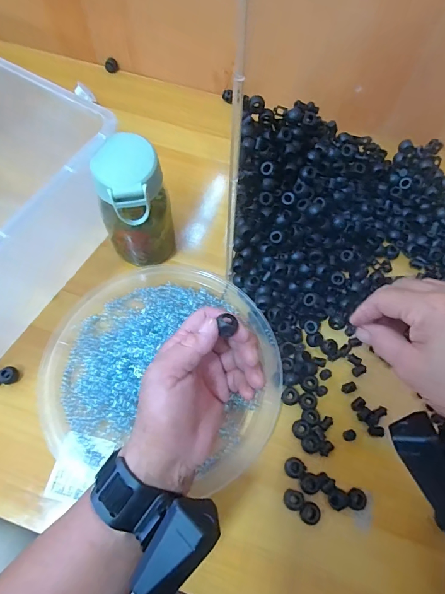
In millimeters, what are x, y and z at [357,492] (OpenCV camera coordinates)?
(123, 179, 332)

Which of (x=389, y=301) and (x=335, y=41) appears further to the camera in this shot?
(x=335, y=41)

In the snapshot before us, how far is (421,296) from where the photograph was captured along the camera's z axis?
24.1 centimetres

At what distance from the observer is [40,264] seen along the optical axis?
352mm

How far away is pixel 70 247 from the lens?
387 millimetres

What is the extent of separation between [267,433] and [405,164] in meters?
0.365

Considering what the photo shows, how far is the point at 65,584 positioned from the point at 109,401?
138mm

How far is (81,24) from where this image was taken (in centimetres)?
54.1

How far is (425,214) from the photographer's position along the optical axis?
0.443 metres

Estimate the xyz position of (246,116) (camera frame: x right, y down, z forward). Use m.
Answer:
(0.026, -0.194, 0.392)

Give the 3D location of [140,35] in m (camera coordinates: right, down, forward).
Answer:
(-0.120, -0.383, 0.536)

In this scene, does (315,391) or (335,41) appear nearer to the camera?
(315,391)

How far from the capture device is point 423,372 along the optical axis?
23.3 cm

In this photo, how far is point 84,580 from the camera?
249mm

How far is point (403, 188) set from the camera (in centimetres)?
45.2

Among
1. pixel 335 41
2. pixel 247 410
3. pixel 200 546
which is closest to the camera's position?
pixel 200 546

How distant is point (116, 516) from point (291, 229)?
0.995 feet

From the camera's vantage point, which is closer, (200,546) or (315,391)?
(200,546)

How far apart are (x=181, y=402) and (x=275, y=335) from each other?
162mm

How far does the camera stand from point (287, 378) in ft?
1.213

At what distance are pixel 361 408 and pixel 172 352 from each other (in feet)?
0.719

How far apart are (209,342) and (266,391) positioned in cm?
13.0

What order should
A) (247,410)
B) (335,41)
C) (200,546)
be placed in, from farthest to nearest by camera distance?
(335,41) > (247,410) > (200,546)
